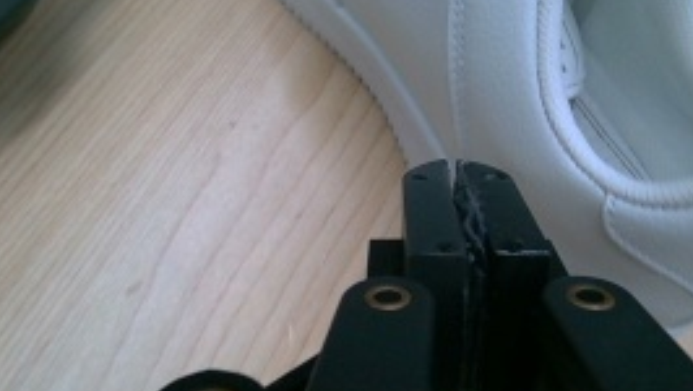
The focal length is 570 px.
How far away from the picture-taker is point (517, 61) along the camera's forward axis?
0.148 meters

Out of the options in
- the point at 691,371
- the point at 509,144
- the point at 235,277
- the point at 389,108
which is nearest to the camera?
the point at 691,371

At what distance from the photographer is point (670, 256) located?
13.5 centimetres

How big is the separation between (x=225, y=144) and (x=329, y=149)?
0.037 meters

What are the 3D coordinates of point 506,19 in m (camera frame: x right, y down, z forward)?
(0.043, -0.047, 0.148)

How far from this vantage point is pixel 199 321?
0.569 ft

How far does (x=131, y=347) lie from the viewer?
16.7cm

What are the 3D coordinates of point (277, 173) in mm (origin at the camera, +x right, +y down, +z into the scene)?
(-24, -8, 201)

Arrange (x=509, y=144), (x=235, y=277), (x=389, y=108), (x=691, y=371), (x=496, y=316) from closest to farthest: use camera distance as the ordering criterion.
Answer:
(x=691, y=371)
(x=496, y=316)
(x=509, y=144)
(x=235, y=277)
(x=389, y=108)

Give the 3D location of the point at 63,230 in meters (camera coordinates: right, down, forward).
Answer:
(-0.085, 0.011, 0.178)

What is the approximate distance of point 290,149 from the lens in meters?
0.206

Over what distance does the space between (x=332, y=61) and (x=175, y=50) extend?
0.192ft

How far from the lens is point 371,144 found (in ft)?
0.703

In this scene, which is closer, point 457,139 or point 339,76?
point 457,139

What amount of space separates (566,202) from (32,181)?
6.28 inches

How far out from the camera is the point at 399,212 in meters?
0.203

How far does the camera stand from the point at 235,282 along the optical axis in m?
0.181

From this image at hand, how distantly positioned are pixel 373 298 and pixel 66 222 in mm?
137

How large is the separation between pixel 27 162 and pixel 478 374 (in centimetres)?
16.0

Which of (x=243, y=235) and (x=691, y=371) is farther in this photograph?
(x=243, y=235)

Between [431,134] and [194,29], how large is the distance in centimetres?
10.2

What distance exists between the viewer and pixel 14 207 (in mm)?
179

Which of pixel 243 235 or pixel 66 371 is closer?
pixel 66 371
